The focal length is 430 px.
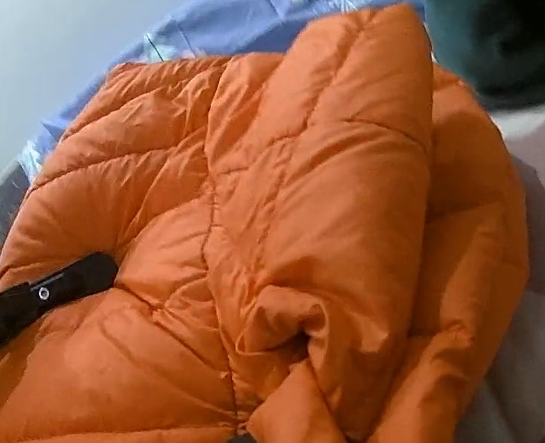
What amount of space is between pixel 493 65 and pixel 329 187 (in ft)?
0.771

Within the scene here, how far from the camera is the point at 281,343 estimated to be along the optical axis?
0.094m

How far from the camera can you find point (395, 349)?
0.261ft

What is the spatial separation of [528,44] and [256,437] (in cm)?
29.2

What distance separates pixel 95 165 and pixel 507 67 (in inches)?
10.32

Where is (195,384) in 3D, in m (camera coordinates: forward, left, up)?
(0.116, 0.023, -0.046)

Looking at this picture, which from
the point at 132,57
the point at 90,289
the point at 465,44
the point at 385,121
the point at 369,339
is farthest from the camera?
the point at 132,57

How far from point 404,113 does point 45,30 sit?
150.9 centimetres

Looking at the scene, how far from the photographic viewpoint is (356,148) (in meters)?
0.099

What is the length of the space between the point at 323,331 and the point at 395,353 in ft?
0.050

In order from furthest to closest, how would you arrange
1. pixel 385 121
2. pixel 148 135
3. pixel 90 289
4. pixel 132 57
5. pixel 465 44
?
pixel 132 57
pixel 465 44
pixel 148 135
pixel 90 289
pixel 385 121

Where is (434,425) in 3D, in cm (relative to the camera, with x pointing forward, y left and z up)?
(6.7, -2.9, -3.7)

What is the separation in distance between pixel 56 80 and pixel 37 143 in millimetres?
220

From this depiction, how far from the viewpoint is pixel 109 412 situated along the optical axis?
0.115 meters

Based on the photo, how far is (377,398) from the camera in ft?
0.254

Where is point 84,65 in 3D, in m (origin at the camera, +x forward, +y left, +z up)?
(1.237, 0.616, 0.521)

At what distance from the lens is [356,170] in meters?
0.095

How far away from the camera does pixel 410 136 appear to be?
0.100m

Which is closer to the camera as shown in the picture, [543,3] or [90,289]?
[90,289]

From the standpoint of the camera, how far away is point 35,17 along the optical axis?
3.885ft

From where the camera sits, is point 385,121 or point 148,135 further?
point 148,135

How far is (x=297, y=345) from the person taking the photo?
91mm

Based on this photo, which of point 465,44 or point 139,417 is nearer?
point 139,417
